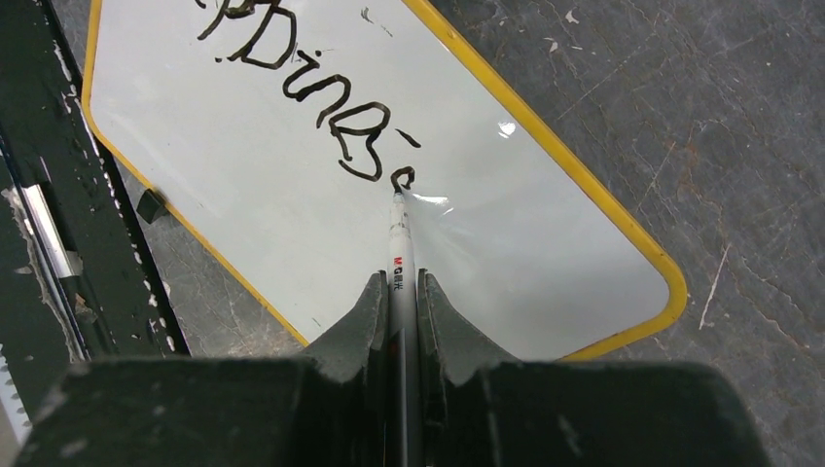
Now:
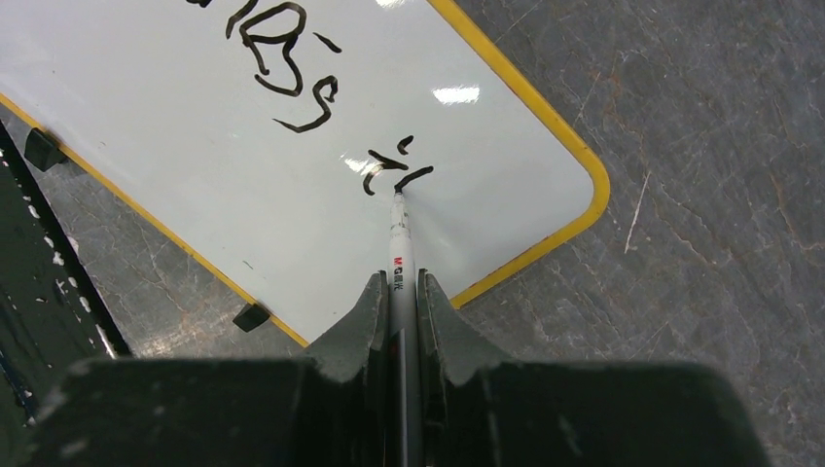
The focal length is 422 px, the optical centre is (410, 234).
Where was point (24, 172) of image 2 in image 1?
[134, 223]
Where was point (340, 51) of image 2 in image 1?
[421, 146]
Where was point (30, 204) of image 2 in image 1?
[136, 251]
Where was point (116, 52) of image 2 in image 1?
[222, 133]
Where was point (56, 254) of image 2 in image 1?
[152, 296]
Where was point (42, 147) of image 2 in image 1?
[152, 205]
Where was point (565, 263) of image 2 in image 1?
hidden
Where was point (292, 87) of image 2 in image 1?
[374, 173]
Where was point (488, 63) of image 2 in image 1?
[565, 168]
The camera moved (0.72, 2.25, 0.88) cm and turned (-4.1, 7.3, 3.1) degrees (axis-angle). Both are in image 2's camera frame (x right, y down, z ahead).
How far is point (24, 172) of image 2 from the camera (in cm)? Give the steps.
In image 1: (134, 223)
Lens distortion: small
With the camera's turn undone = (134, 223) rotated by (4.1, -7.3, -3.1) degrees = (48, 208)
Disparity in y = 208 - 172 = 36 px
Pixels from centre = 208 - 234 = -26 px
Depth = (focal length · move down - pixels from centre · move ahead) / disparity = (422 · 2.25 - (-26) · 0.88) / 36 = (949.5 - (-22.88)) / 36 = 972.38 / 36 = 27.0 cm
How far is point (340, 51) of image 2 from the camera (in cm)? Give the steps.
In image 1: (421, 146)
Lens distortion: small
With the camera's turn undone = (421, 146) rotated by (4.1, -7.3, -3.1) degrees = (361, 114)
Disparity in y = 114 - 51 = 63 px
Pixels from centre = 114 - 234 = -120 px
Depth = (focal length · move down - pixels from centre · move ahead) / disparity = (422 · 2.25 - (-120) · 0.88) / 63 = (949.5 - (-105.6)) / 63 = 1055.1 / 63 = 16.7 cm
